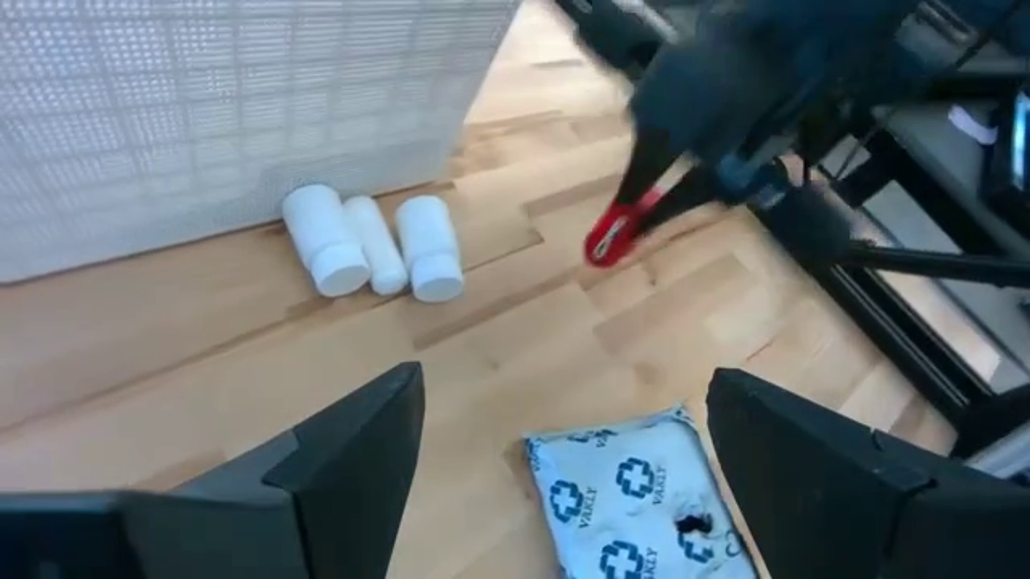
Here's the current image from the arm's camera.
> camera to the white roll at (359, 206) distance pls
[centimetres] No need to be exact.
Approximately 38 centimetres.
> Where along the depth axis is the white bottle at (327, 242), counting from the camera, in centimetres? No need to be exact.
The white bottle at (327, 242) sits about 35 centimetres away.
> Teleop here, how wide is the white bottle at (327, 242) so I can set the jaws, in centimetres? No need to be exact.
4 centimetres or so.
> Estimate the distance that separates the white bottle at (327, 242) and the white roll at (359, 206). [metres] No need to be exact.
About 0.05 metres.
